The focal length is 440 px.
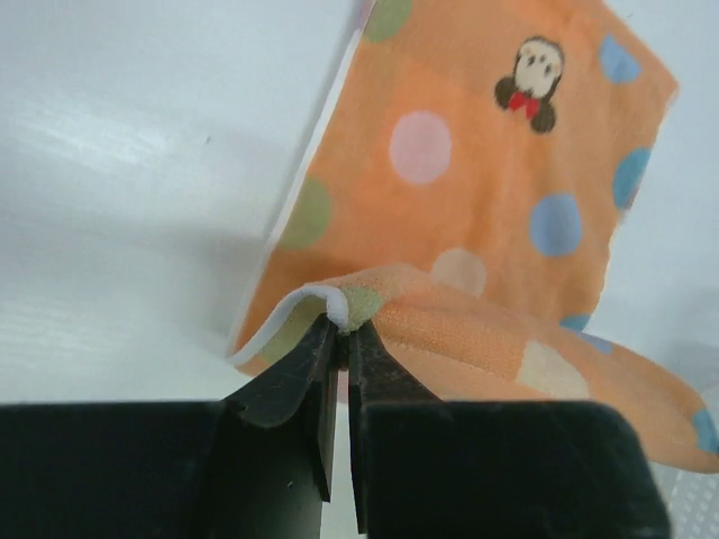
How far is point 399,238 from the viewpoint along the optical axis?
28.5 centimetres

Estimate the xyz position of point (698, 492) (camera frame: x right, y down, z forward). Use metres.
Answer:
(0.309, 0.200, 0.401)

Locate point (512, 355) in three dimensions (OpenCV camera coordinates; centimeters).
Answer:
(6.1, 3.2, 17.8)

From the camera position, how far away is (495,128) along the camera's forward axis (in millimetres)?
295

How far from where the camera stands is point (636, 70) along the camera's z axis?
32.2cm

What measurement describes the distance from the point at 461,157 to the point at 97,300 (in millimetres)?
236

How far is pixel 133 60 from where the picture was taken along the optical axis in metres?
0.229

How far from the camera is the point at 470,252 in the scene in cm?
30.3

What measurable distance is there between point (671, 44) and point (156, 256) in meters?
0.395

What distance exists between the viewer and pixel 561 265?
328mm

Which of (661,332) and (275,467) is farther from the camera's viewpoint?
(661,332)

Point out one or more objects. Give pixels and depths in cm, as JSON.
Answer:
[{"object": "bench", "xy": [136, 168], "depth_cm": 23.7}, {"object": "orange dotted towel", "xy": [472, 168], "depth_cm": 29.4}]

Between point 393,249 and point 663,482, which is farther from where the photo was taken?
point 663,482

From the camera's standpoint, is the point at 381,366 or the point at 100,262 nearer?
the point at 381,366

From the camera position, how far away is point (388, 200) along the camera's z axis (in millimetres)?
280

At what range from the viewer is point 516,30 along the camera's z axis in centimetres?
28.9

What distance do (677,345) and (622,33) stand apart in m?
0.259

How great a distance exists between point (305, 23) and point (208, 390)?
224mm
